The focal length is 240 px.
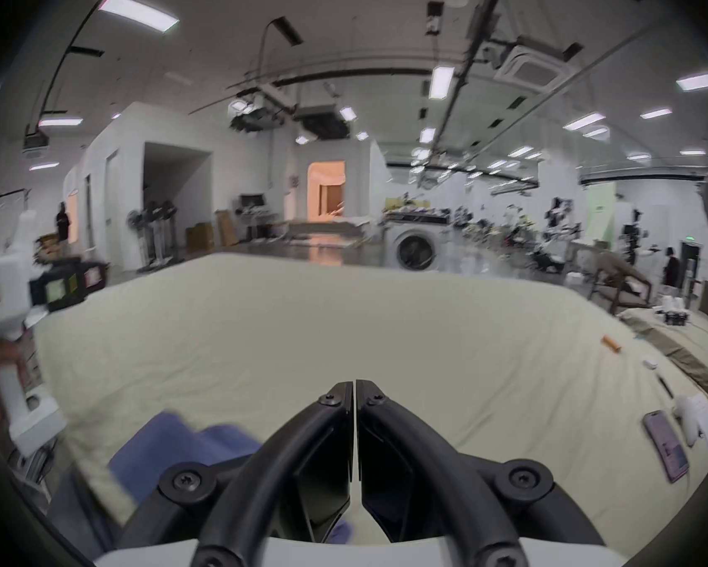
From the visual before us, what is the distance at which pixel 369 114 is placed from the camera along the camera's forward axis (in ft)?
24.323

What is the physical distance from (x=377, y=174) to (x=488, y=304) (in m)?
7.434

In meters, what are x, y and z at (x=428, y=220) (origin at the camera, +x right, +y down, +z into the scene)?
(0.673, -0.572, 2.036)

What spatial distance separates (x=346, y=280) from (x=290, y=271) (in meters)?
0.258

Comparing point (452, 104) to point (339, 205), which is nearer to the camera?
point (452, 104)

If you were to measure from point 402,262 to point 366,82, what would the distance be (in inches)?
284.24

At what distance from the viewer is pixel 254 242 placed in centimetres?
583.4

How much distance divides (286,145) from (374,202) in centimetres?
324.7

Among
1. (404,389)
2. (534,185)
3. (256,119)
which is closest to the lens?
(404,389)

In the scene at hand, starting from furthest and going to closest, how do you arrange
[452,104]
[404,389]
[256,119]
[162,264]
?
[256,119]
[452,104]
[162,264]
[404,389]

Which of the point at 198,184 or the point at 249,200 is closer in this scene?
the point at 198,184

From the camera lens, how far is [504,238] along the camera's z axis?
6844 mm

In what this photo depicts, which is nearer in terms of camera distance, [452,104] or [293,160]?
[452,104]

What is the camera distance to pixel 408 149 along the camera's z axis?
7.659 meters

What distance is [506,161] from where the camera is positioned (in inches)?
257.02

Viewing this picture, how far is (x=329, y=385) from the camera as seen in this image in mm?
354

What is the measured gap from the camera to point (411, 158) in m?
7.733

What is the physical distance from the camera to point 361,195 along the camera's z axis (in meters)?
6.812

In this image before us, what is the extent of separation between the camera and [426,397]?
1.077ft

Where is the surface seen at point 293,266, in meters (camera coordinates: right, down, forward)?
(-0.285, -0.080, 1.084)

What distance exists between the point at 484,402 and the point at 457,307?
392mm

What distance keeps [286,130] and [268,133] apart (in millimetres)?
610

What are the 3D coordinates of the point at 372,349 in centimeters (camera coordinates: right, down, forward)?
(3.7, 13.1, 46.1)
